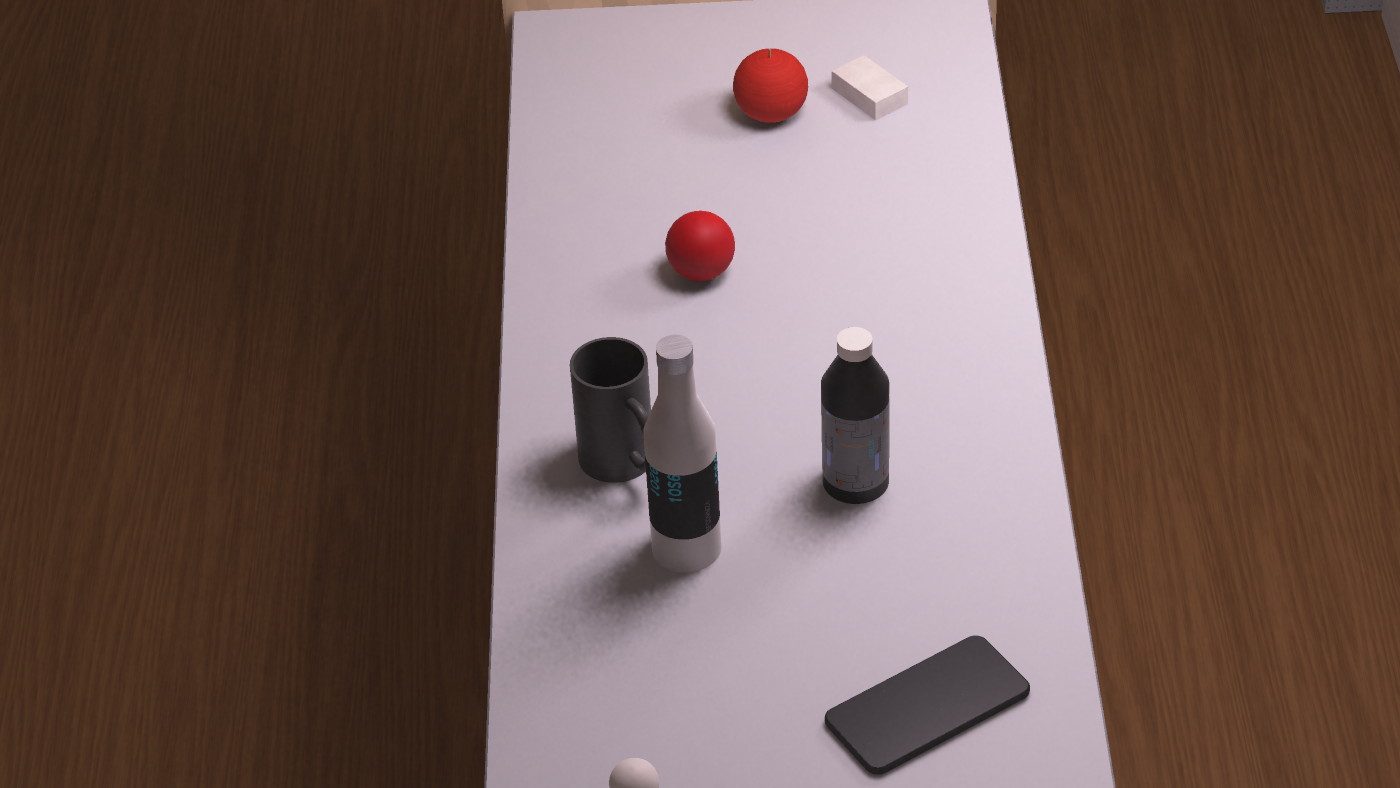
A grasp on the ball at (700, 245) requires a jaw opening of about 0.06 m.
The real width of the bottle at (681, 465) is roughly 0.06 m.
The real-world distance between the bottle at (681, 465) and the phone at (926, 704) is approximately 0.28 m.
